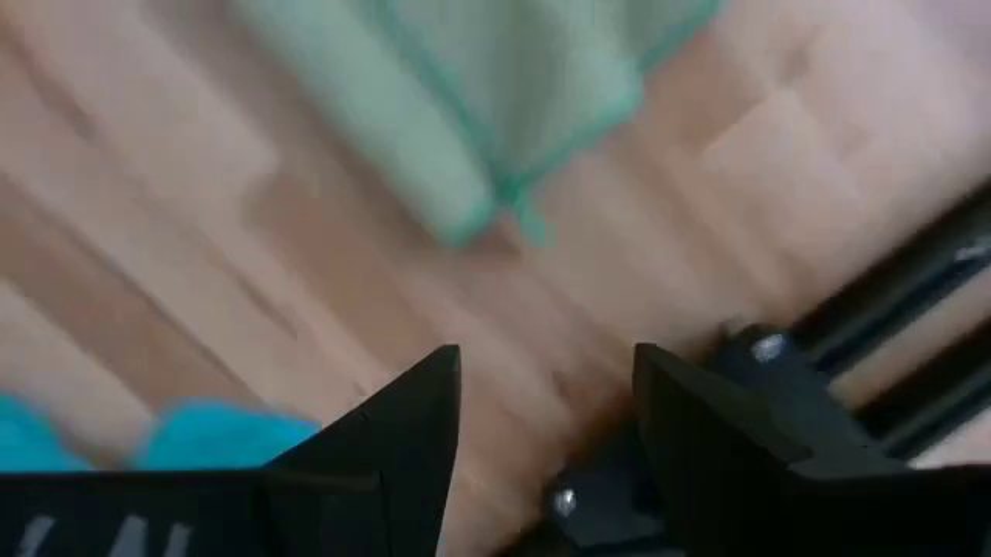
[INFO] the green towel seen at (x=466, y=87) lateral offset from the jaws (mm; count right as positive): -26
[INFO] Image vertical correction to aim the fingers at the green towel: up
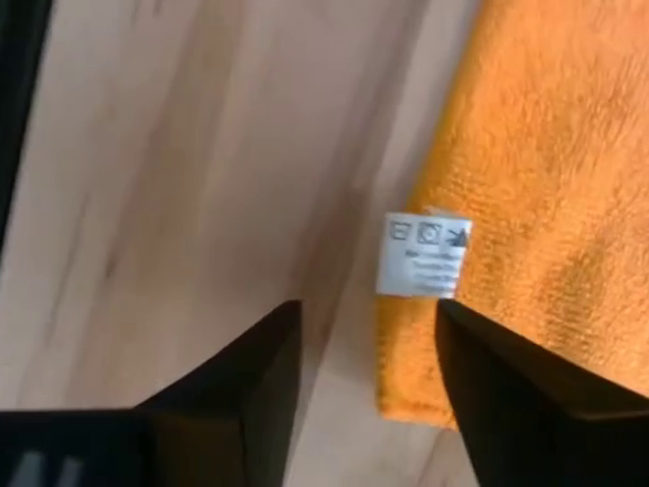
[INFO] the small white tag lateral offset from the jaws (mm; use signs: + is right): +12
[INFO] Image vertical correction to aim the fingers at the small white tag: up
